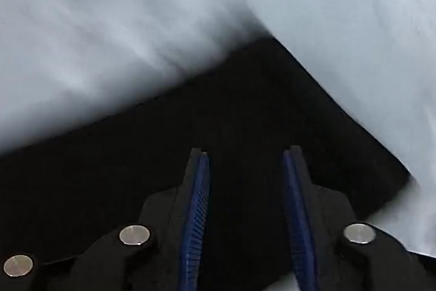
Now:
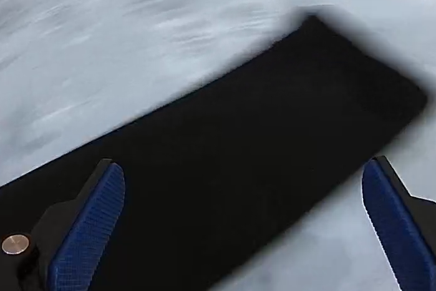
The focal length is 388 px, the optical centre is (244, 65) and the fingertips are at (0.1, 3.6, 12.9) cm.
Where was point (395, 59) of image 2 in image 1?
[359, 111]
